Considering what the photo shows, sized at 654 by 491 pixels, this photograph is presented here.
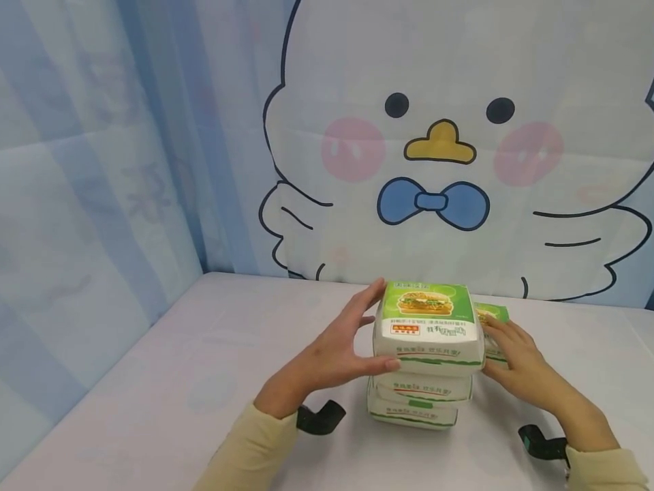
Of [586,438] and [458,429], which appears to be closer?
[586,438]

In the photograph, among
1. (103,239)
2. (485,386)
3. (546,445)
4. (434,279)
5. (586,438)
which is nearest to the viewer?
(586,438)

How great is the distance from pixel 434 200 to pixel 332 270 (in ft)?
0.891

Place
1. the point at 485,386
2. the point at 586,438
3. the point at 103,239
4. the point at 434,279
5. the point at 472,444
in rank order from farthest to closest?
the point at 434,279
the point at 103,239
the point at 485,386
the point at 472,444
the point at 586,438

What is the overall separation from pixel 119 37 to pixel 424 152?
0.507 meters

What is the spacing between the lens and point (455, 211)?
1.983ft

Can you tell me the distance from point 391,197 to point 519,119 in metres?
0.249

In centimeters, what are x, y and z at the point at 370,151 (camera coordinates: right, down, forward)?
(7.5, -17.9, 56.5)

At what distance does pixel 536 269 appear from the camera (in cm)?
62.2

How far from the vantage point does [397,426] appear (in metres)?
0.453

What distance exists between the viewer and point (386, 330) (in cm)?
35.4

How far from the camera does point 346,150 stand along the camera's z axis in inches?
22.34

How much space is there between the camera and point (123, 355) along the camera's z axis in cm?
58.4

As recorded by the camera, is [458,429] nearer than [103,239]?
Yes

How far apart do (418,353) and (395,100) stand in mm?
426

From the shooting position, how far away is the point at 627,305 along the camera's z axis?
60.7cm

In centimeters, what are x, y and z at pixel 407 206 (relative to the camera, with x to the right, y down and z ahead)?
(15.6, -8.3, 62.6)

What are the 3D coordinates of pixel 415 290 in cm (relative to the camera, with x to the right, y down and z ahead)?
(11.0, 6.2, 39.9)

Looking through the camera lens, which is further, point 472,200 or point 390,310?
point 472,200

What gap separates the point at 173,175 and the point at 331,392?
51.8cm

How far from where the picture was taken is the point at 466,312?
1.177 ft

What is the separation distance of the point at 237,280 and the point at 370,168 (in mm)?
415

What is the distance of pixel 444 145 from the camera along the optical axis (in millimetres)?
563
